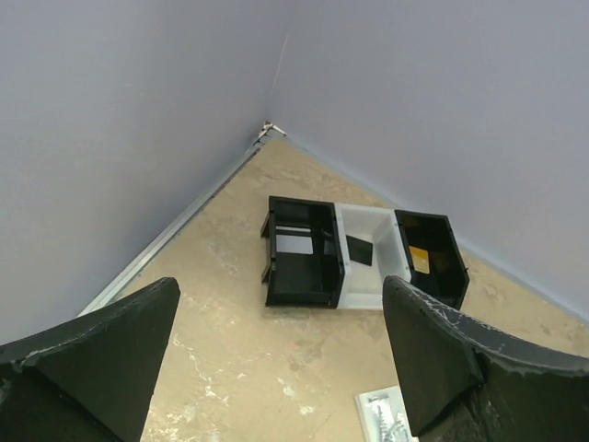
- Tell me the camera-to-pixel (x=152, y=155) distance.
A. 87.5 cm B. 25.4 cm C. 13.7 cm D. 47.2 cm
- D
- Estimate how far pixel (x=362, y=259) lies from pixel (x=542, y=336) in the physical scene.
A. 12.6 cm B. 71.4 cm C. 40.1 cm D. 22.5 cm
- C
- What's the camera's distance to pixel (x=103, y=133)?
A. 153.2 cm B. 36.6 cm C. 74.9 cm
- B
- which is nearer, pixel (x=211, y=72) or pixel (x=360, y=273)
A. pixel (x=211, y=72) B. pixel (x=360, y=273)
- A
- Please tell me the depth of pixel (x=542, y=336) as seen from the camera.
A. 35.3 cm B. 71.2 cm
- B
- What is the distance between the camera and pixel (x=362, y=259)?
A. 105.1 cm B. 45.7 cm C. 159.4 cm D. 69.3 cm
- D
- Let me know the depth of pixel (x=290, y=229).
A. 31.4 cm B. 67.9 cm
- B
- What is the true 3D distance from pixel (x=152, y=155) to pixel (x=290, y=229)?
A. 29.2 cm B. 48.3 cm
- A
